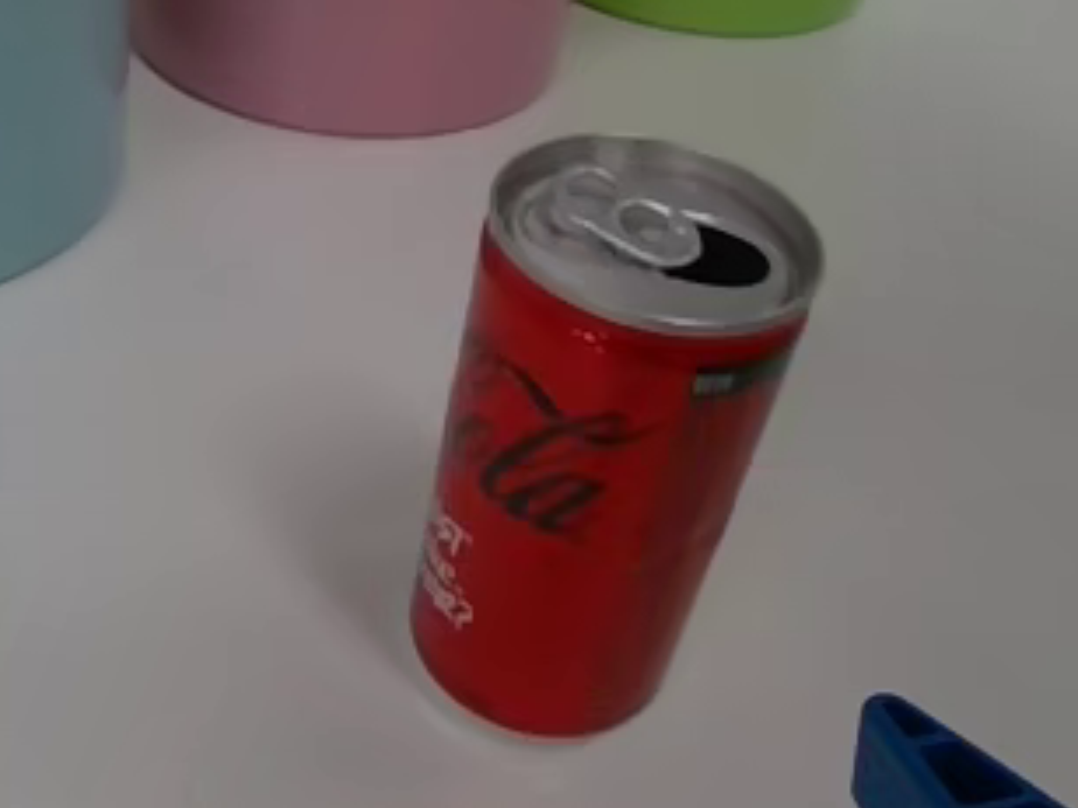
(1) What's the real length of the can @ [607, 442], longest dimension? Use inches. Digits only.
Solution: 4.4
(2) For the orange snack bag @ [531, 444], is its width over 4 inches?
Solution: Not in frame
